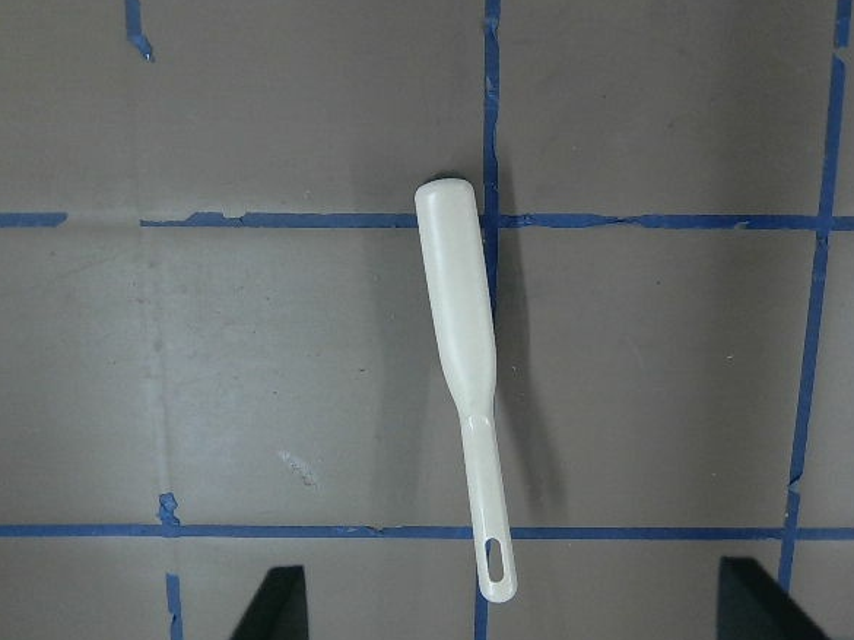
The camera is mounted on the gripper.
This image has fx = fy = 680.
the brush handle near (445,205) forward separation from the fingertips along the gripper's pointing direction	29.5 centimetres
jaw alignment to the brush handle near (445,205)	left: 2.0 centimetres, then up: 10.9 centimetres
